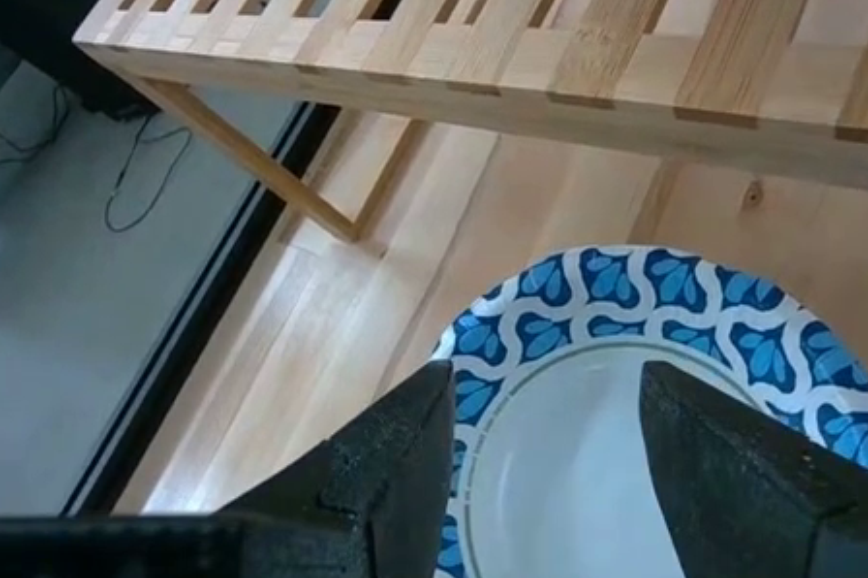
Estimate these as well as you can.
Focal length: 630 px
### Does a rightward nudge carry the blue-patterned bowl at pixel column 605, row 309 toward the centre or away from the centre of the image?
away from the centre

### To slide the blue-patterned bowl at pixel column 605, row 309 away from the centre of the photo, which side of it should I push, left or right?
left

